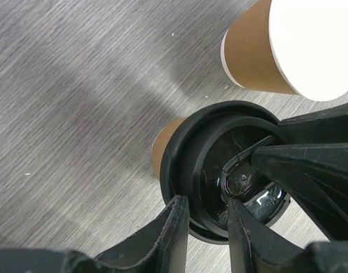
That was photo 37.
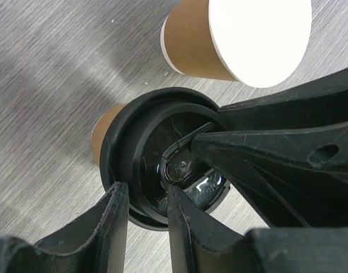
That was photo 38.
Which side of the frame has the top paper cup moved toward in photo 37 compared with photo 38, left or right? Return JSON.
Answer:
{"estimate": "right"}
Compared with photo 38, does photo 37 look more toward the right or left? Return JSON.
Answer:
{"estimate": "left"}
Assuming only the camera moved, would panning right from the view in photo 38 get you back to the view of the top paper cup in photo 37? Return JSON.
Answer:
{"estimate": "no"}
